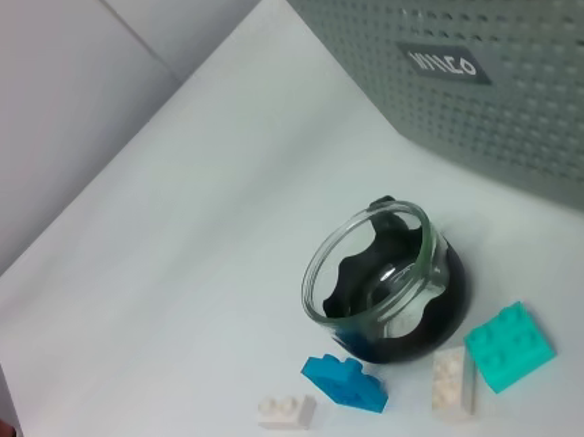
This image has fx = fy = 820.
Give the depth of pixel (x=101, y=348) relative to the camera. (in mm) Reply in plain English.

The depth of pixel (x=101, y=348) is 613 mm.

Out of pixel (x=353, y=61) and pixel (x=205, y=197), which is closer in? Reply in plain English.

Between pixel (x=353, y=61) and pixel (x=205, y=197), the one closer to the camera is pixel (x=353, y=61).

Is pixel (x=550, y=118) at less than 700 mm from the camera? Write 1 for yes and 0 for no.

1

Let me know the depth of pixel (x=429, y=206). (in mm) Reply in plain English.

From the viewpoint of this photo, pixel (x=429, y=206) is 469 mm away.

